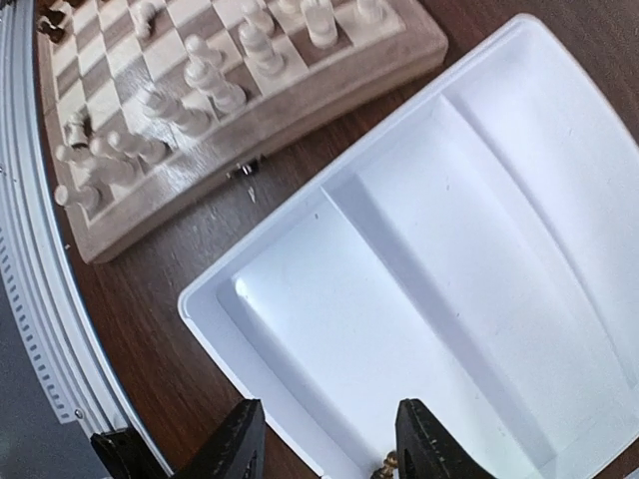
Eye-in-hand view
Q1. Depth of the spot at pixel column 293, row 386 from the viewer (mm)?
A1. 206 mm

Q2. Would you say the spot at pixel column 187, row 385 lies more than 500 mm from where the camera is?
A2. no

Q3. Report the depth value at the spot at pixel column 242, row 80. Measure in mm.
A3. 185 mm

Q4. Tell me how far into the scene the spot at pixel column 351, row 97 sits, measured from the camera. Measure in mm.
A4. 183 mm

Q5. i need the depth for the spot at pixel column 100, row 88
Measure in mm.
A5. 201 mm

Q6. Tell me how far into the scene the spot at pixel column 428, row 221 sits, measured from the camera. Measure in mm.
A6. 191 mm

